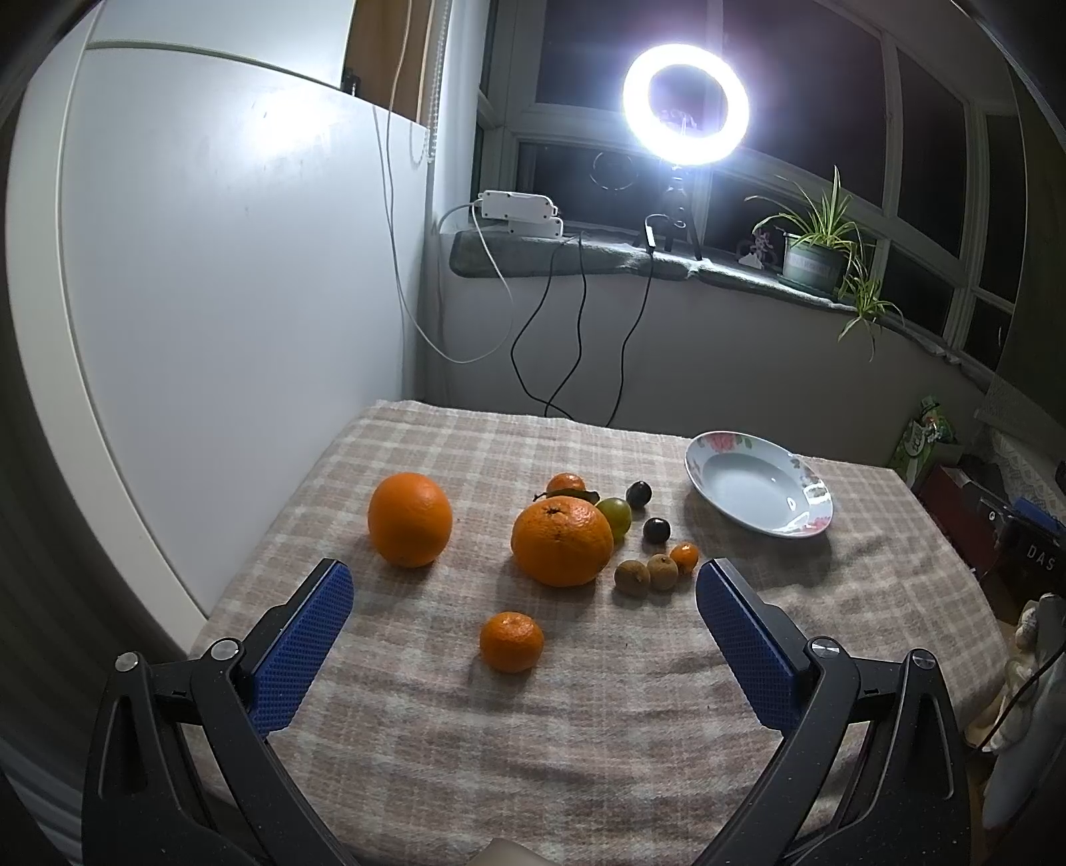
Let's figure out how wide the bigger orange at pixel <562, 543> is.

7.5 centimeters

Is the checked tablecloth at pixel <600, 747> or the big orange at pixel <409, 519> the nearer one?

The checked tablecloth

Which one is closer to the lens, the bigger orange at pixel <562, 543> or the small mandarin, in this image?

The small mandarin

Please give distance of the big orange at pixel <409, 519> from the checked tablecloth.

19.8 centimeters

